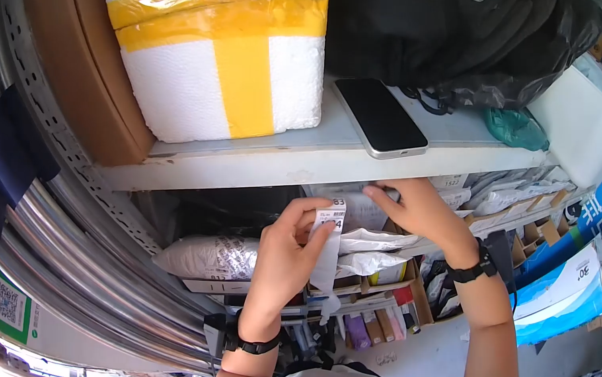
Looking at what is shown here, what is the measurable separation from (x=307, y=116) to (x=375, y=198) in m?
0.156

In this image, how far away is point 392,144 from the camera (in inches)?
9.01

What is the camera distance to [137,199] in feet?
1.236

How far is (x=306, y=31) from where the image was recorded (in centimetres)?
16.3

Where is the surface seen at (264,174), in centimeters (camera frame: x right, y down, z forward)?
(-3.8, -1.5, 25.3)

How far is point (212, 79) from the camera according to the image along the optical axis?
0.188 m

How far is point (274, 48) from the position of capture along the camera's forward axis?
0.571 ft

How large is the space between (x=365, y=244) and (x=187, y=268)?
0.259 metres

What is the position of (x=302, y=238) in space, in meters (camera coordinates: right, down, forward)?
(0.002, 0.066, 0.317)

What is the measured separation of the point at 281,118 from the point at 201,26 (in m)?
0.117

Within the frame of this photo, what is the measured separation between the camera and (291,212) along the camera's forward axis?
0.269 metres

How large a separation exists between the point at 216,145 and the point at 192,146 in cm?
2.7

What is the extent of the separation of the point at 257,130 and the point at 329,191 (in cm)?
18.7

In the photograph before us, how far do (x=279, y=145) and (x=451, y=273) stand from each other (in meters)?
0.293

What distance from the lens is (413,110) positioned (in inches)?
11.26

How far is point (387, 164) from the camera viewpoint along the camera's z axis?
26.1cm

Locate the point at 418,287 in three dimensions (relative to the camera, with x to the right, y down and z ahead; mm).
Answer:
(351, 304, 635)

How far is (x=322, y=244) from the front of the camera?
289mm
